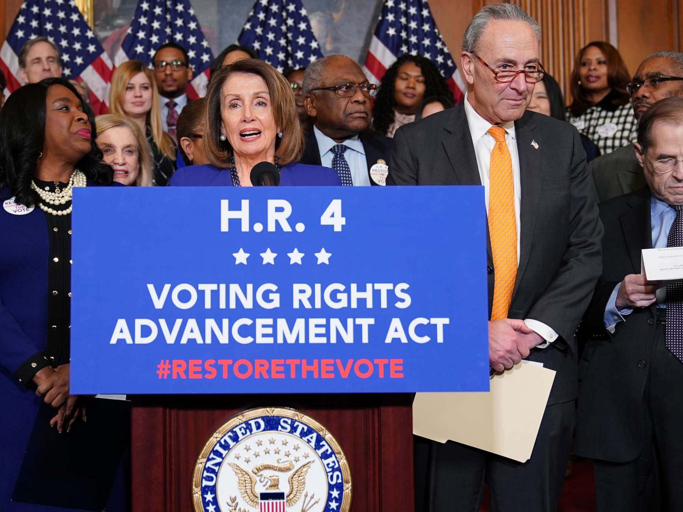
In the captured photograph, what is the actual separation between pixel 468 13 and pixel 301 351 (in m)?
5.03

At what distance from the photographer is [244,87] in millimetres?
2373

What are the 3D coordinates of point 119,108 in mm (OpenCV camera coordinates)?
(-1135, -754, 4545)

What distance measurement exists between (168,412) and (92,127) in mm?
1334

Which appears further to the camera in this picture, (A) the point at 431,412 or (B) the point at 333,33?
(B) the point at 333,33

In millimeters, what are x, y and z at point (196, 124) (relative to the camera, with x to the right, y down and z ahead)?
(-591, -537, 3656)

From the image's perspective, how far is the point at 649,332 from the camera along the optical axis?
9.35ft

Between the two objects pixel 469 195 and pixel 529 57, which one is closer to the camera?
pixel 469 195

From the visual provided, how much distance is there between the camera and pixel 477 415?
2.44 m

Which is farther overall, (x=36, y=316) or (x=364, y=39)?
(x=364, y=39)

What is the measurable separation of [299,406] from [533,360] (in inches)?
34.5

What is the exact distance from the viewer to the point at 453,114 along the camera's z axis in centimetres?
261

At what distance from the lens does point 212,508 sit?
1.83m

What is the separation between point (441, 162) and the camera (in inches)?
100

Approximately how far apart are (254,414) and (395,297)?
38cm

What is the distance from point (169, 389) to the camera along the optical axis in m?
1.71

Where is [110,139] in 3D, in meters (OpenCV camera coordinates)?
(-0.94, -0.47, 3.63)

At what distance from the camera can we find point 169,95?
5.11 m

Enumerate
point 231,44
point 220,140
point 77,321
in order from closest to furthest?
point 77,321, point 220,140, point 231,44

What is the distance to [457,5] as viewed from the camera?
6316 millimetres

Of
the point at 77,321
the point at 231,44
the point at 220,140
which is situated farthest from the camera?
the point at 231,44

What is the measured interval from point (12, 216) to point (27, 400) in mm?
541

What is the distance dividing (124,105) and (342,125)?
1225mm
